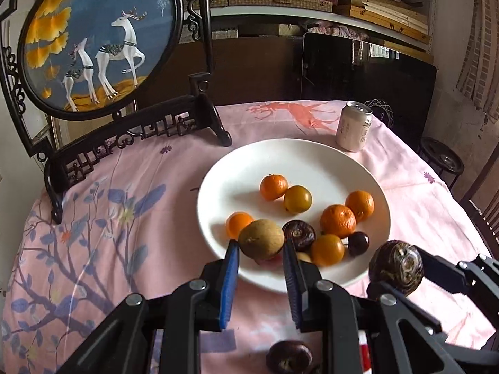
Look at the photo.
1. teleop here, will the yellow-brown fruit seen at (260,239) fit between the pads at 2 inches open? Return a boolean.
true
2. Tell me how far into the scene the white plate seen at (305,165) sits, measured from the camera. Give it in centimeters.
around 34.9 centimeters
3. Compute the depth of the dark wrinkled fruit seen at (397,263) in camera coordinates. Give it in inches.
around 4.0 inches
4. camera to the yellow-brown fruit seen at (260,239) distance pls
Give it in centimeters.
around 11.4 centimeters
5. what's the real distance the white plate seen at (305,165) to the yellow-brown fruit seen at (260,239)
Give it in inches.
around 10.1 inches
